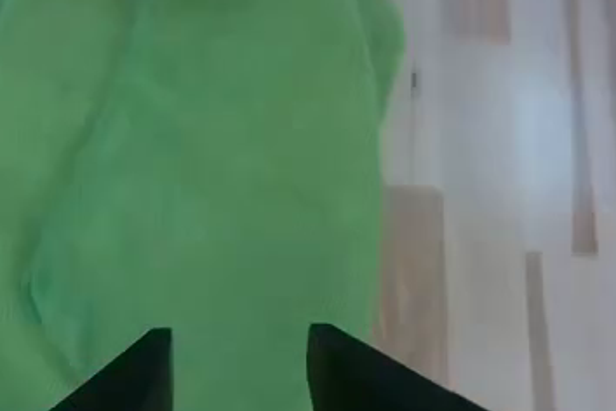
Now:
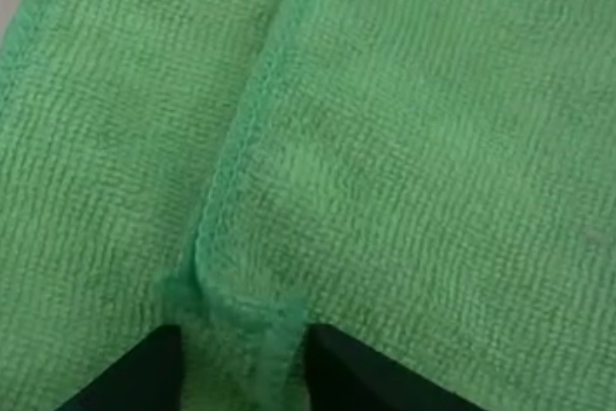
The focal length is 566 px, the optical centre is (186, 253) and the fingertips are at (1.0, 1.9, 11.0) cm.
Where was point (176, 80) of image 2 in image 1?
[41, 150]
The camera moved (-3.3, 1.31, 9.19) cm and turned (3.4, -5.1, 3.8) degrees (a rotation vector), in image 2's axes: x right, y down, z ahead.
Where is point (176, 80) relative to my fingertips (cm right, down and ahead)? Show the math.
Match in image 1: (41, 150)
Lens distortion: small
Corrected for the turn = (41, 150) rotated by (-3.4, 5.1, -3.8) degrees = (89, 194)
Shift in y = 194 − 80 = 114 px
Pixels from centre = 194 − 253 = -59 px
Depth = (focal length × move down − pixels from centre × move ahead) / shift = (566 × 1.31 − (-59) × 9.19) / 114 = (741.46 − (-542.21)) / 114 = 1283.67 / 114 = 11.3 cm
Right of the camera = (x − centre x) × depth / focal length = (176 − 186) × 11.3 / 566 = -0.2 cm
Down from the camera = (y − centre y) × depth / focal length = (80 − 253) × 11.3 / 566 = -3.5 cm
Offset = (right, down, depth) − fingertips = (-0.2, -3.5, 11.3) − (1.0, 1.9, 11.0) = (-1.2, -5.4, 0.3) cm
Between the fingers? no
